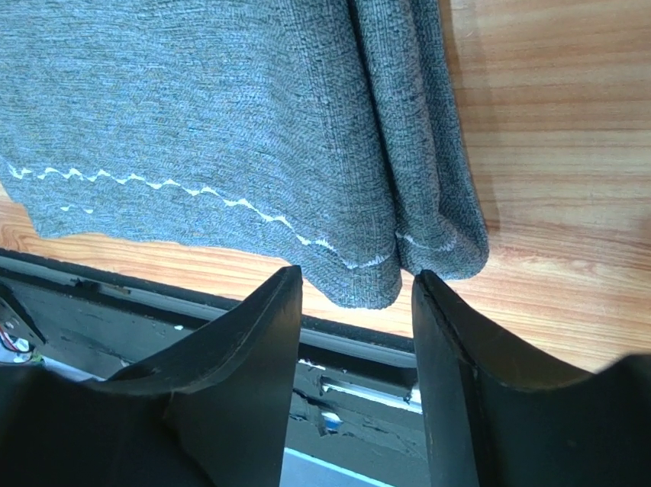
**Question:** Figure out whether the cloth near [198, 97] lies left or right of the hand.
**Answer:** Left

**Question:** Along the approach axis, how far is the cloth ahead of the jaws (mm)?
**Answer:** 57mm

